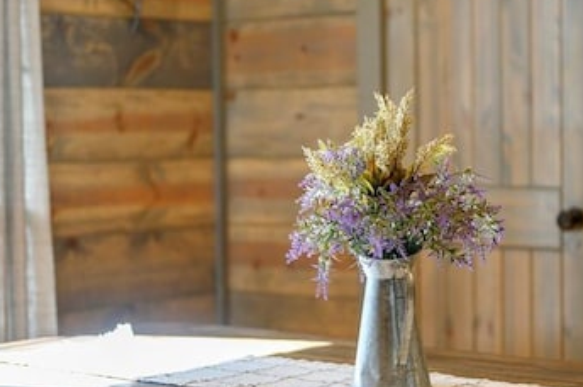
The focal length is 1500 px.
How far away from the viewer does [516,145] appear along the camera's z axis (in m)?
4.27

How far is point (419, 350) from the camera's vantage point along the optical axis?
261cm

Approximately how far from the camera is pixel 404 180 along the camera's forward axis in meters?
2.57

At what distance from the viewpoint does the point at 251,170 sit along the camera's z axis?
16.2 ft

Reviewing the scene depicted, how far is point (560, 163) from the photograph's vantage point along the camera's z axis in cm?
418

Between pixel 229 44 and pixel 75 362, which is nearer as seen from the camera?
pixel 75 362

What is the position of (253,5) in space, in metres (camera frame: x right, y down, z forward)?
(-0.12, -0.61, 4.88)

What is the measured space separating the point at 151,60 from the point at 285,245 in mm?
727

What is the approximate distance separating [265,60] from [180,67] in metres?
0.27

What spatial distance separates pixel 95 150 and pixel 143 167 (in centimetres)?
21

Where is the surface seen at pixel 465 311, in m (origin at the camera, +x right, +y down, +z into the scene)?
(0.51, 0.35, 4.43)

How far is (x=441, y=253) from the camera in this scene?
2.59m

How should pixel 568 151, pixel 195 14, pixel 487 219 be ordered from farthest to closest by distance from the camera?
pixel 195 14 → pixel 568 151 → pixel 487 219

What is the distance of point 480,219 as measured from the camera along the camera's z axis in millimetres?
2601

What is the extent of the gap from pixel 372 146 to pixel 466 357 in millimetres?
624

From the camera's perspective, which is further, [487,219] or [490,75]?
[490,75]

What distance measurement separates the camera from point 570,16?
4.14m

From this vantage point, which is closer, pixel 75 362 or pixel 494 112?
pixel 75 362

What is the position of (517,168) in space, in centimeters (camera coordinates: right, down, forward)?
(65, -7, 427)

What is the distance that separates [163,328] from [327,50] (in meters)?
1.50

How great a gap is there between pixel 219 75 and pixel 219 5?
23 cm

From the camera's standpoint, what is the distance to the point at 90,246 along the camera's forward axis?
4557 millimetres

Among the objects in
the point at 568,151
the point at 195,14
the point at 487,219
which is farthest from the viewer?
the point at 195,14
